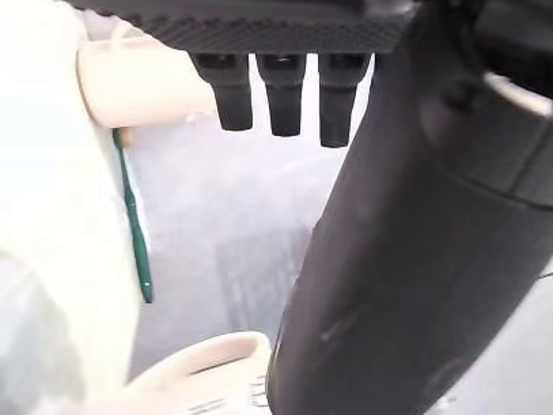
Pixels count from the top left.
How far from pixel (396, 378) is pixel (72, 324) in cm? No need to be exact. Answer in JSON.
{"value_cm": 27}

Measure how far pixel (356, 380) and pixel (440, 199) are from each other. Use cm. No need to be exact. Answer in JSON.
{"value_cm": 5}

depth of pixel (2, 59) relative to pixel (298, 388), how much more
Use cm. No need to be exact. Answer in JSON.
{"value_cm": 17}

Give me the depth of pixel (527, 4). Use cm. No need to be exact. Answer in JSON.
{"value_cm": 4}

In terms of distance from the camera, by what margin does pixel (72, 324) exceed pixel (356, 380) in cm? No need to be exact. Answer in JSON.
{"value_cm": 21}

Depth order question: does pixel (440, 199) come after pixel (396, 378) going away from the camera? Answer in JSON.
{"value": false}

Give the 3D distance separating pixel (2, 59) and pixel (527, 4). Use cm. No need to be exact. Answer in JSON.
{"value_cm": 31}

